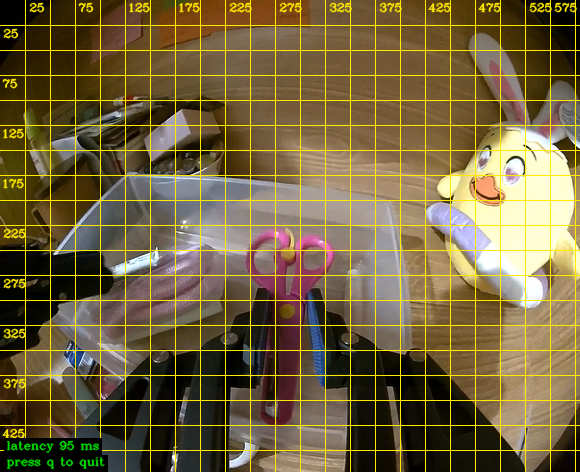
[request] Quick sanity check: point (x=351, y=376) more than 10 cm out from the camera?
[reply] no
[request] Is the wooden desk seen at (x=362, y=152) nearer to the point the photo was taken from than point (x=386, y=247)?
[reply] no
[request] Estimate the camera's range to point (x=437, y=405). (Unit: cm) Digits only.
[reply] 4.4
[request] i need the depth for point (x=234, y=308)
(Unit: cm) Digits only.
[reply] 17.6
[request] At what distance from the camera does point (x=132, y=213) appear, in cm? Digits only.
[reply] 20.5
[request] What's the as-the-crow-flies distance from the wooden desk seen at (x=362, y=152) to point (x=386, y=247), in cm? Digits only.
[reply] 16.0
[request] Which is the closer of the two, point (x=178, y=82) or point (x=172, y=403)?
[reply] point (x=172, y=403)
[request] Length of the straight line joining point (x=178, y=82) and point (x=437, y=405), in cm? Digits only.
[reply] 37.9
